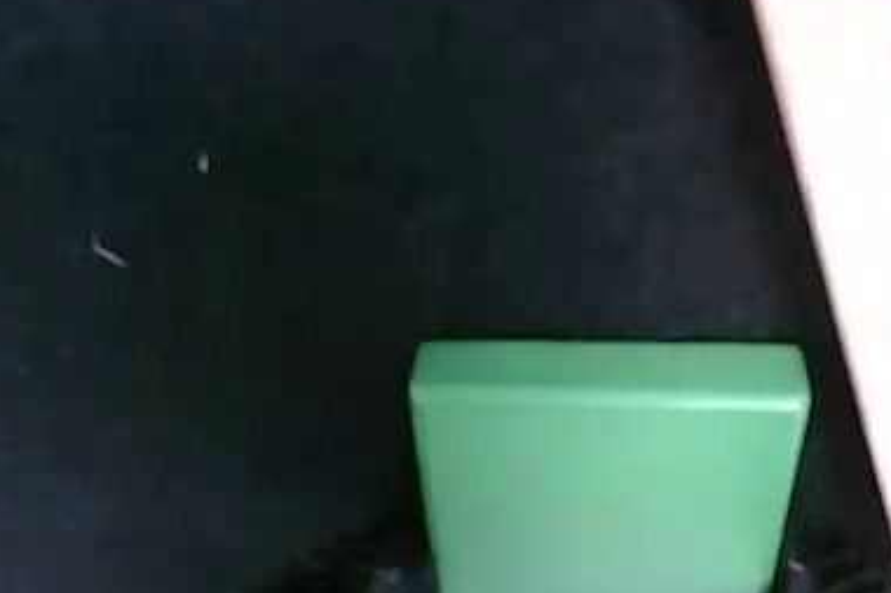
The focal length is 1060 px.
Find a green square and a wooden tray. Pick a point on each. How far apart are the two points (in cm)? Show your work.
Green square: at (606, 491), depth ≈ 10.5 cm
Wooden tray: at (821, 207), depth ≈ 8.1 cm
Offset in the image plane ≈ 2.7 cm
Depth offset = 10.5 - 8.1 = 2.4 cm
Distance = sqrt(offset in the image plane^2 + depth offset^2) = sqrt(2.7^2 + 2.4^2) = 3.6 cm
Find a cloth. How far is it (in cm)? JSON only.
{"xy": [111, 90], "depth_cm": 8.8}
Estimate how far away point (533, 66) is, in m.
0.083
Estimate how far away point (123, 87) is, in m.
0.088
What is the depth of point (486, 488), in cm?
10.6
